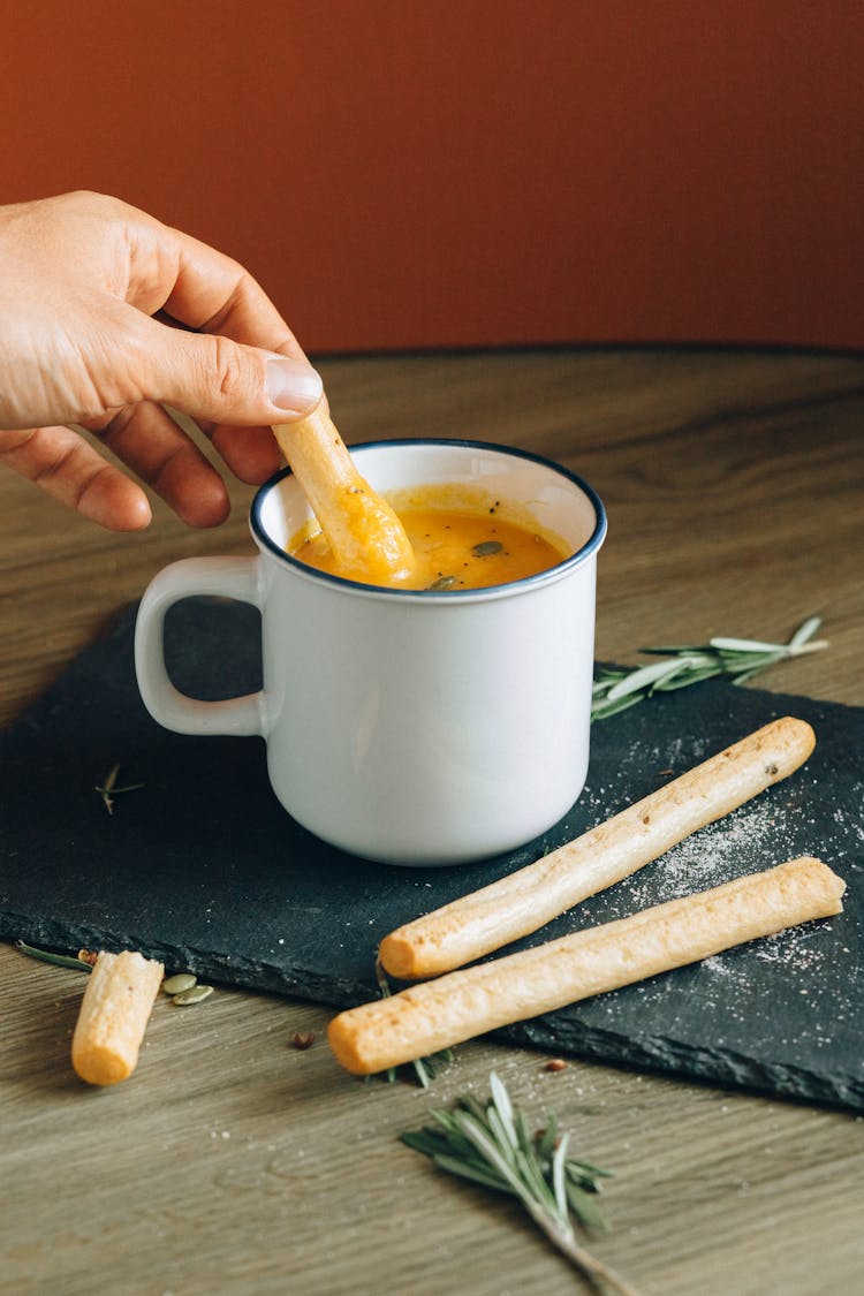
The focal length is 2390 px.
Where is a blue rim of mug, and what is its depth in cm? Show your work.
Position in the image: (440, 595)
Opposite edges: (254, 536), (604, 520)
Span in the image = sqrt((604 - 254)^2 + (536 - 520)^2) = 350 px
Real span ≈ 8.4 cm
Distance from the camera = focal length * real span / span in the image = 2390 * 8.4 / 350 = 57.4 cm
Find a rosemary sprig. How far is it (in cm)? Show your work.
Position in the image: (695, 666)
Opposite edges: (593, 695), (824, 641)
Span in the image = sqrt((824 - 593)^2 + (695 - 641)^2) = 237 px
Real span ≈ 6.9 cm
Distance from the camera = focal length * real span / span in the image = 2390 * 6.9 / 237 = 69.6 cm
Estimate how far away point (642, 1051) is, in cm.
54.9
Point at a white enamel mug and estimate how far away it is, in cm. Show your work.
Position in the image: (407, 669)
Opposite edges: (138, 676), (590, 665)
Span in the image = sqrt((590 - 138)^2 + (676 - 665)^2) = 452 px
Real span ≈ 11.1 cm
Distance from the camera = focal length * real span / span in the image = 2390 * 11.1 / 452 = 58.7 cm
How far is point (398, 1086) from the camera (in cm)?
54.7
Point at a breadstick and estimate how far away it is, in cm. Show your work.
Position in the image: (581, 965)
Opposite edges: (332, 1047), (841, 880)
Span in the image = sqrt((841 - 332)^2 + (1047 - 880)^2) = 536 px
Real span ≈ 12.4 cm
Distance from the camera = focal length * real span / span in the image = 2390 * 12.4 / 536 = 55.3 cm
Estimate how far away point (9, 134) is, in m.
0.899
